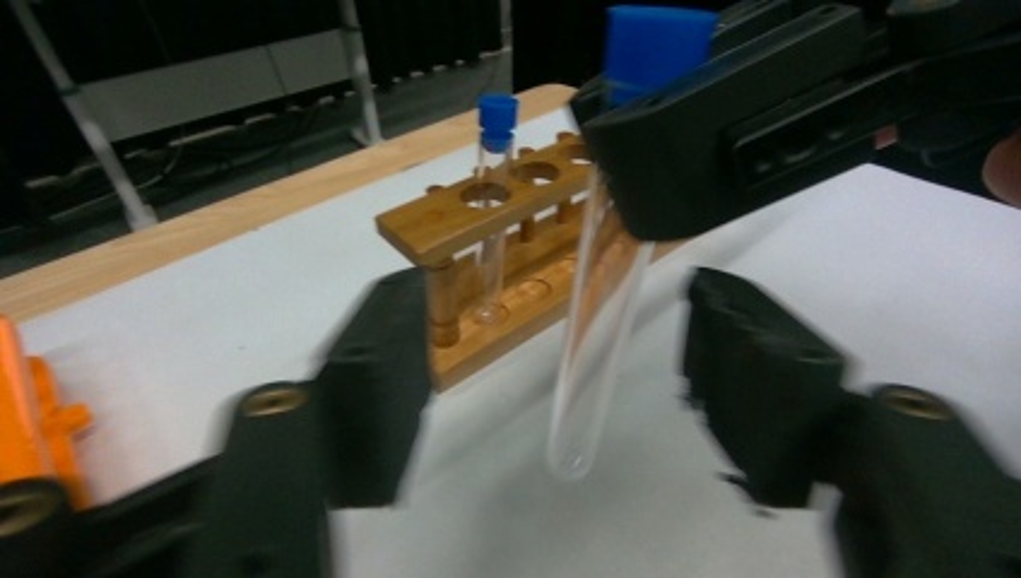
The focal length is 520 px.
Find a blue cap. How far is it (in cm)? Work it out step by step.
Position in the image: (658, 37)
Edges: (608, 54), (704, 59)
Size in pixels = √((704 - 608)² + (59 - 54)²) = 96 px
True size ≈ 1.6 cm
Distance from the camera = focal length · true size / size in pixels = 520 · 1.6 / 96 = 8.7 cm
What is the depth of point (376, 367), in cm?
7.5
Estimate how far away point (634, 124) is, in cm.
8.0
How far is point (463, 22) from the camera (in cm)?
236.5
